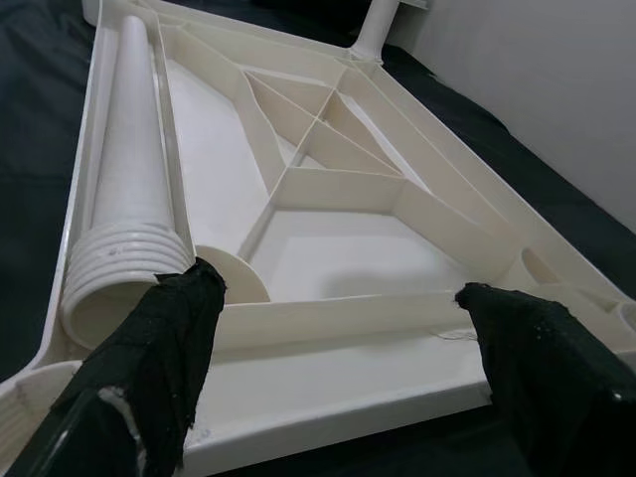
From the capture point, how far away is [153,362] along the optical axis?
6.5 cm

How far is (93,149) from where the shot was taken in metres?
0.21

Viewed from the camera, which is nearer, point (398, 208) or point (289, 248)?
point (289, 248)

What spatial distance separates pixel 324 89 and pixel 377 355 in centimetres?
28.6

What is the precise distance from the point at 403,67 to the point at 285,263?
0.70m

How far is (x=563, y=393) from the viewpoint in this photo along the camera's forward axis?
67 millimetres

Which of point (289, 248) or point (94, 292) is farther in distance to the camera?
point (289, 248)

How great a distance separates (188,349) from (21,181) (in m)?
0.22

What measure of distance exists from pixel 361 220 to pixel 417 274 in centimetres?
5.9

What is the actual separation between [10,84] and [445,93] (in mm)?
656

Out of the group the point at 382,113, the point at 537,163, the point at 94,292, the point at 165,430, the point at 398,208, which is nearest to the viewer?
the point at 165,430

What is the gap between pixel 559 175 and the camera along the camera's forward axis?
1.994 feet

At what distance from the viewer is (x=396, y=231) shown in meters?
0.31

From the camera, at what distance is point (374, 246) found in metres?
0.28

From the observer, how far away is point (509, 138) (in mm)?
663

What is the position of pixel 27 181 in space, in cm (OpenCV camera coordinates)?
(-17.3, -3.4, 23.6)

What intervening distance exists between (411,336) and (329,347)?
50 millimetres

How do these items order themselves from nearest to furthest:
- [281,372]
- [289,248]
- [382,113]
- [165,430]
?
[165,430]
[281,372]
[289,248]
[382,113]

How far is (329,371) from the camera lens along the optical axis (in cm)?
18.6

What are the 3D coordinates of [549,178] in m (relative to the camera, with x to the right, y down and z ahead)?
(0.323, -0.086, 0.578)

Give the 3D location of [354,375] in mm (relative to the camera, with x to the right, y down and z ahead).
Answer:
(15, 63, 189)

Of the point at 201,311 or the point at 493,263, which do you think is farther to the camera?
the point at 493,263

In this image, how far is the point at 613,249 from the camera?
1.492 feet
